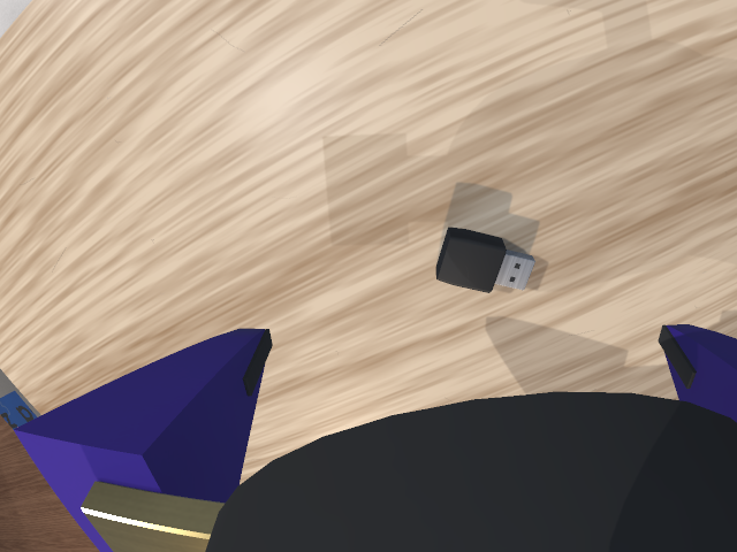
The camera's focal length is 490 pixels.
<question>Guess how far the USB stick at (481, 261) is from the lens.</question>
<answer>15.9 cm.</answer>
<question>Depth-wise, the surface at (165, 75) or the surface at (5, 469): which comes first?</question>
<answer>The surface at (165, 75).</answer>
<question>Range to the surface at (673, 230)?</question>
<answer>15.8 cm.</answer>
